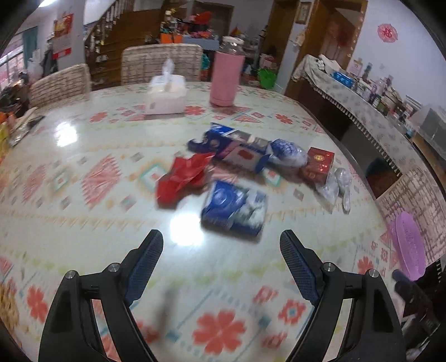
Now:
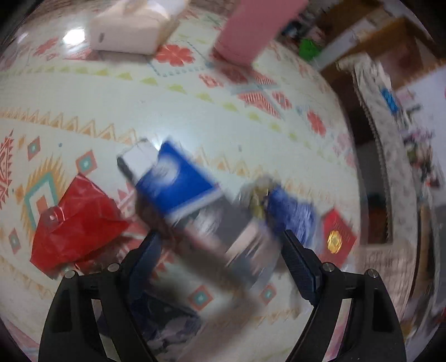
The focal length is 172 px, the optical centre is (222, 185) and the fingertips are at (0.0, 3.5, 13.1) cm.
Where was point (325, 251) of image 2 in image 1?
[313, 160]
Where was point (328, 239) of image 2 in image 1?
[313, 157]
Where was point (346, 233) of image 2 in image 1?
[325, 153]
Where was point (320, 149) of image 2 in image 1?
[291, 129]
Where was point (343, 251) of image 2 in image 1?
[326, 159]
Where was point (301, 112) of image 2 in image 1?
[271, 116]
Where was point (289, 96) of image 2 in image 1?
[261, 112]
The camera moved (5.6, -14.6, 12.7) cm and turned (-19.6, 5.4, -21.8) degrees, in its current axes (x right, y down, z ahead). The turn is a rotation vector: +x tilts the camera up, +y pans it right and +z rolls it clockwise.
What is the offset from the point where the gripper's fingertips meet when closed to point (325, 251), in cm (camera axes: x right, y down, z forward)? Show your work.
In image 1: (313, 160)
Lens distortion: too large to triangulate
Depth ≈ 14.9 cm
Right of the camera ≈ 11.1 cm
Down from the camera ≈ 7.1 cm
Offset = (right, down, depth) − fingertips = (11.1, 7.1, 14.9) − (0.0, 3.5, 13.1) = (11.1, 3.6, 1.8) cm
Would the fingertips close on that exact spot? no
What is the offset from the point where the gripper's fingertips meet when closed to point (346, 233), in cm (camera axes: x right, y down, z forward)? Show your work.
In image 1: (325, 153)
Lens distortion: too large to triangulate
Depth ≈ 16.5 cm
Right of the camera ≈ 15.5 cm
Down from the camera ≈ 5.9 cm
Offset = (right, down, depth) − fingertips = (15.5, 5.9, 16.5) − (0.0, 3.5, 13.1) = (15.5, 2.4, 3.4) cm
Would the fingertips close on that exact spot? no
